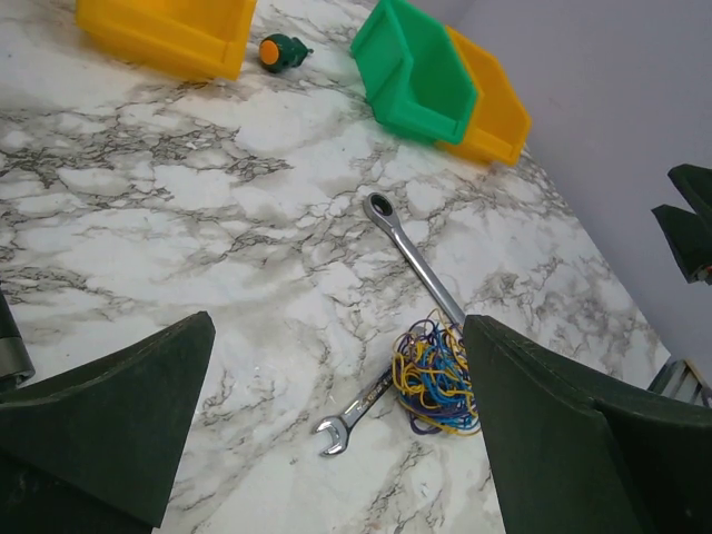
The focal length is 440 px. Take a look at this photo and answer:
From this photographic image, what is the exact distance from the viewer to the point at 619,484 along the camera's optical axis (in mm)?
66

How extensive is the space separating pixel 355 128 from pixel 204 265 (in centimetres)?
27.2

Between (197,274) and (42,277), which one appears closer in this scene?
(42,277)

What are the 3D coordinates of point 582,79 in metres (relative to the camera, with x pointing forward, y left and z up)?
(0.734, -0.380, 0.328)

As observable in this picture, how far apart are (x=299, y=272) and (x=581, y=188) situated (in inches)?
24.57

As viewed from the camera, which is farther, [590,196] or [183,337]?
[590,196]

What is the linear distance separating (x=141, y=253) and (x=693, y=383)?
31.77 inches

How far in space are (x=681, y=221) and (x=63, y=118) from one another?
0.56 m

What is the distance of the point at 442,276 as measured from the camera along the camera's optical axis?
1.471 feet

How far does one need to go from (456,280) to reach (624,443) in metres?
0.40

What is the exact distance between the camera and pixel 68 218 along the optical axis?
10.34 inches

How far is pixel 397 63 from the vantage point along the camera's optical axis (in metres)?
0.49

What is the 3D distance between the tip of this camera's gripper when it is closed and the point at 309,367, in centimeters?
16.8

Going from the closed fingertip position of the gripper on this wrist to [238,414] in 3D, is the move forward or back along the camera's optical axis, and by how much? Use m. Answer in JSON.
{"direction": "forward", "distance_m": 0.114}

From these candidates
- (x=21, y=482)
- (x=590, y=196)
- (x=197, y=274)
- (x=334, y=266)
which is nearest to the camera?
(x=21, y=482)

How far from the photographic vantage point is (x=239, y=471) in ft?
0.81

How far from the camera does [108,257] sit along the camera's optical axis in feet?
0.87

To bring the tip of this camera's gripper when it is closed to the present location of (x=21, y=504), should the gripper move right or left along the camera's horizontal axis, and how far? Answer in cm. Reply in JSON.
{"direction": "left", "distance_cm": 4.7}

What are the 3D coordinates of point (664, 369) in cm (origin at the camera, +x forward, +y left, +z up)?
(64.9, -46.1, -14.7)

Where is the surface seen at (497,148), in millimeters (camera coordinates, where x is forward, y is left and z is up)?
(602, -192, 172)

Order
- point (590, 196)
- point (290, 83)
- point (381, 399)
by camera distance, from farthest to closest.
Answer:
point (590, 196)
point (290, 83)
point (381, 399)

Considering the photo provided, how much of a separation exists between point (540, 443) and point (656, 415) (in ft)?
0.11

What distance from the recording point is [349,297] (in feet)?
1.19

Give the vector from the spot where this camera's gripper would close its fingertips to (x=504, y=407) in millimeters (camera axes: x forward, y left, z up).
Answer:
(-33, -45, -18)

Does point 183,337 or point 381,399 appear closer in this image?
point 183,337

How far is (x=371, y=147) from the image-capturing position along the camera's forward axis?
49.3cm

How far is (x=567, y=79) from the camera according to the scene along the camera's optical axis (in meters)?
0.75
